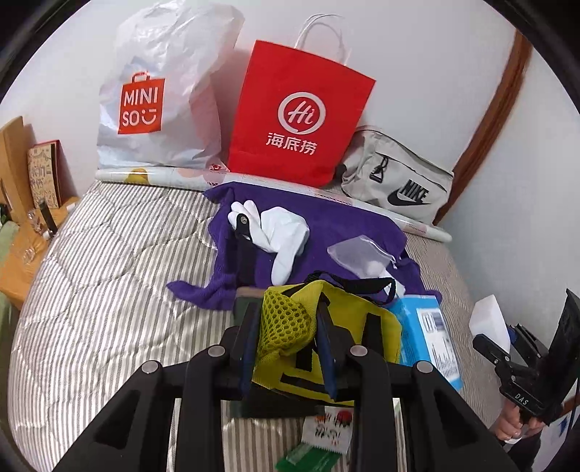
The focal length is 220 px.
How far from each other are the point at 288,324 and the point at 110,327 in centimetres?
22.1

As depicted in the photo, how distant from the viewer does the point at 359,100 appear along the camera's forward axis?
32.9cm

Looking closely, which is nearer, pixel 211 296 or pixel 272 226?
pixel 211 296

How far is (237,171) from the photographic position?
43.1 centimetres

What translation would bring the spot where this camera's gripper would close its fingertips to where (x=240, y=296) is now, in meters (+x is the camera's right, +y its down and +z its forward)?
(-0.042, 0.006, 0.071)

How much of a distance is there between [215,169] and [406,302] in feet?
1.32

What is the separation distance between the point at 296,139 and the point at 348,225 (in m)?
0.19

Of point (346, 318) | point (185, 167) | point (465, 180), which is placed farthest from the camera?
point (465, 180)

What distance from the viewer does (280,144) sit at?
1.288ft

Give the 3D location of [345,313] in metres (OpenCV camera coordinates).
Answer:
(0.036, 0.038, 0.131)

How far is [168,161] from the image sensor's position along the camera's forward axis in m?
0.32

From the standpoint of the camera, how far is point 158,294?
232mm

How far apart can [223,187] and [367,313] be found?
285 mm

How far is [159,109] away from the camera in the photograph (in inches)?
9.70

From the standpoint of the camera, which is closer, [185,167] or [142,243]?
[142,243]

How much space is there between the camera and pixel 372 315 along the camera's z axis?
13.8cm

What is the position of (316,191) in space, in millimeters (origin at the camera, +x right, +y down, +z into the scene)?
(57, -116, 411)

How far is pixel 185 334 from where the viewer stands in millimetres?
214

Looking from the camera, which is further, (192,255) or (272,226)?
(272,226)

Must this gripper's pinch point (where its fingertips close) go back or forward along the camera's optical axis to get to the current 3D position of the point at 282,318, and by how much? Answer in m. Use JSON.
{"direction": "back", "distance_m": 0.026}

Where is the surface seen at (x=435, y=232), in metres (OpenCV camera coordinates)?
(0.416, -0.053, 0.520)

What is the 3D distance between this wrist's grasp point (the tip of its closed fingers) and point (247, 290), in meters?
0.08

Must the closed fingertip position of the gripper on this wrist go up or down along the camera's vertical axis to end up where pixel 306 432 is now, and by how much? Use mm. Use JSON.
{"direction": "down", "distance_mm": 146}

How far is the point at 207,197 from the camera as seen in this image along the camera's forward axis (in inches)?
13.27

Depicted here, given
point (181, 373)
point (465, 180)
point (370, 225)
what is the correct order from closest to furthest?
point (181, 373) → point (370, 225) → point (465, 180)

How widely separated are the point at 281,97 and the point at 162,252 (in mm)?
315

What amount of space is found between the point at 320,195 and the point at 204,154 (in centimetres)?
22.9
